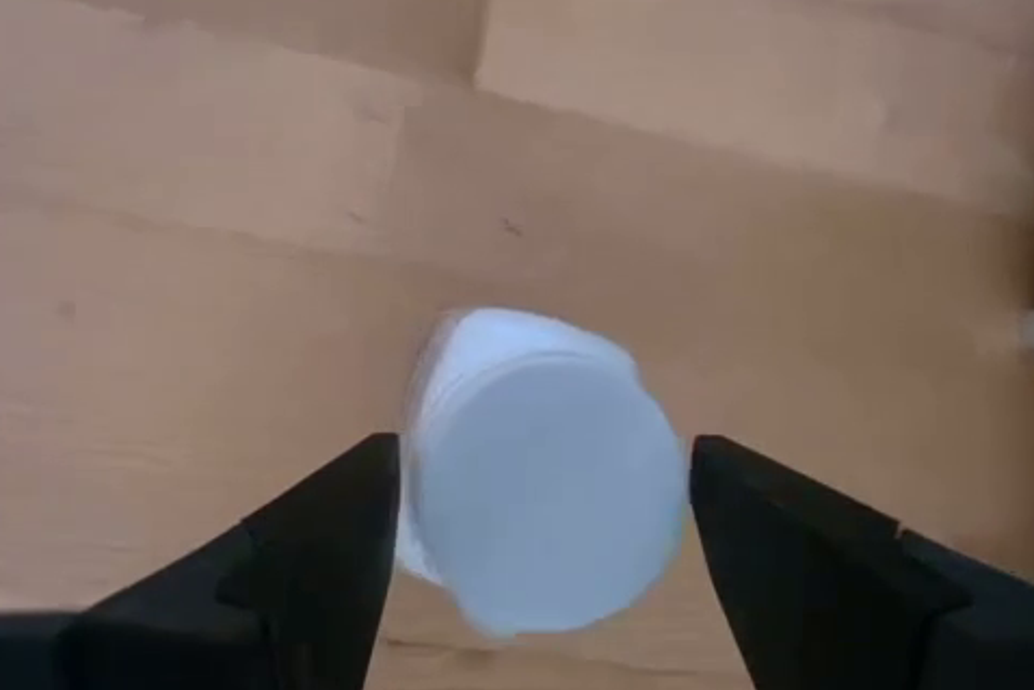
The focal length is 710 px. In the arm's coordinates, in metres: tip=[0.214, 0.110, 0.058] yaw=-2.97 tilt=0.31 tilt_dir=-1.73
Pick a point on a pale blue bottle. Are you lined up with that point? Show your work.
Pale blue bottle: at (544, 470)
Spot straight below the gripper: (554, 459)
Gap right in the image ≈ -0.004 m
Gap up in the image ≈ 0.002 m
Image right, in the arm's axes = (cos(yaw), sin(yaw)) = (cos(-2.97), sin(-2.97)) = (-0.985, -0.171)
Image up, in the arm's axes = (-sin(yaw), cos(yaw)) = (0.171, -0.985)
Move = gap right × image right + gap up × image up = -0.004 × (-0.985, -0.171) + 0.002 × (0.171, -0.985) = (0.004, -0.001) m
Goal = tip + move = (0.214, 0.110) + (0.004, -0.001) = (0.218, 0.109) m
Distance to move = √(0.004² + (-0.001)²) = 0.004 m
Lined up (within 0.02 m)? 0.004 < 0.02, so yes
